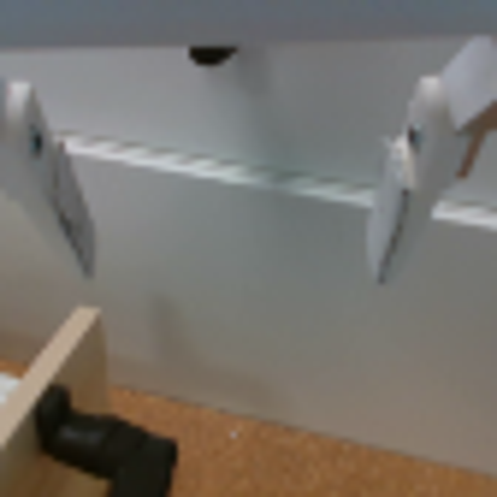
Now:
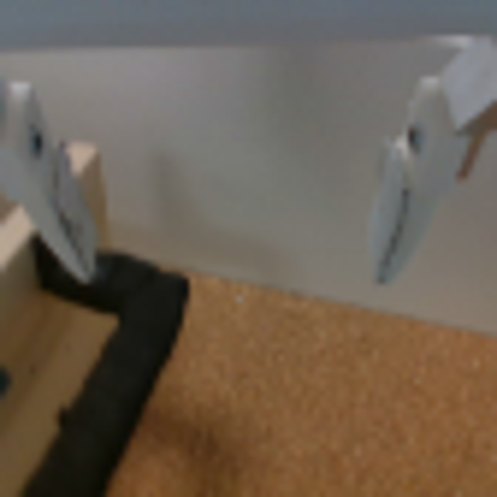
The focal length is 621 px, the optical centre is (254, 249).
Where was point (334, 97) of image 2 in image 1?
[315, 254]
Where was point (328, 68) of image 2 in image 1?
[309, 230]
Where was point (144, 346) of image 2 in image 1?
out of view
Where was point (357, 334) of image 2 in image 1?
[349, 469]
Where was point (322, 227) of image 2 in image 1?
[311, 366]
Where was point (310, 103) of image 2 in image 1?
[294, 259]
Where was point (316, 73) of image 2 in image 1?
[298, 235]
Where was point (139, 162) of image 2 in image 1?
[138, 306]
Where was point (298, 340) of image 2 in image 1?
[291, 477]
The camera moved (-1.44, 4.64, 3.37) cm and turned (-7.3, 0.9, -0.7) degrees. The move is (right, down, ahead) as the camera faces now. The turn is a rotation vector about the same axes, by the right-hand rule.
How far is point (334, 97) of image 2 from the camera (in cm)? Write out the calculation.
Match in image 1: (315, 254)
Lens distortion: small
Without the rotation = (315, 254) rotated by (7.3, -0.9, 0.7) degrees = (306, 175)
Shift in y = 175 - 97 = 78 px
Pixels from centre = 175 - 249 = -74 px
Depth = (focal length * move down - pixels from centre * move ahead) / shift = (621 * 4.64 - (-74) * 3.37) / 78 = (2881.44 - (-249.38)) / 78 = 3130.82 / 78 = 40.1 cm
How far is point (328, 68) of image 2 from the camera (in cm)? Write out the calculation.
Match in image 1: (309, 230)
Lens distortion: small
Without the rotation = (309, 230) rotated by (7.3, -0.9, 0.7) degrees = (300, 151)
Shift in y = 151 - 68 = 83 px
Pixels from centre = 151 - 249 = -98 px
Depth = (focal length * move down - pixels from centre * move ahead) / shift = (621 * 4.64 - (-98) * 3.37) / 83 = (2881.44 - (-330.26)) / 83 = 3211.7 / 83 = 38.7 cm
